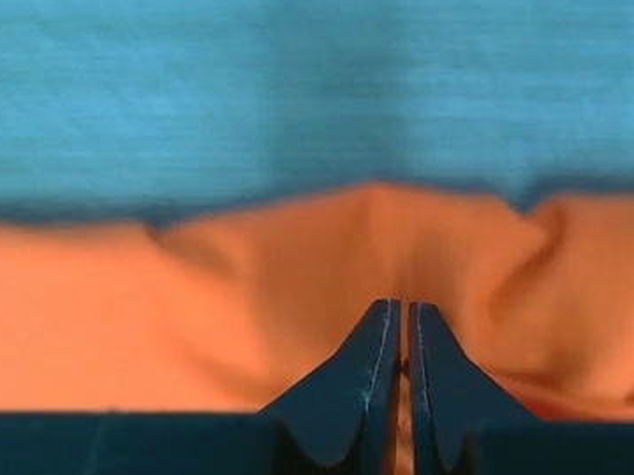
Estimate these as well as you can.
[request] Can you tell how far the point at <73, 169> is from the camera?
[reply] Around 16.3 cm.
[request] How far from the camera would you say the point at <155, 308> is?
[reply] Around 16.1 cm.
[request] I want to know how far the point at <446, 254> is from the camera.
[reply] Around 14.7 cm.
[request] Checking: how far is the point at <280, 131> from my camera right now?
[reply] Around 15.4 cm.
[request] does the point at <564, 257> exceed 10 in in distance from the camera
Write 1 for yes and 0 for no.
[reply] 0
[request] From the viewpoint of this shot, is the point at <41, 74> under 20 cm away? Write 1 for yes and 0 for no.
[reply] 1
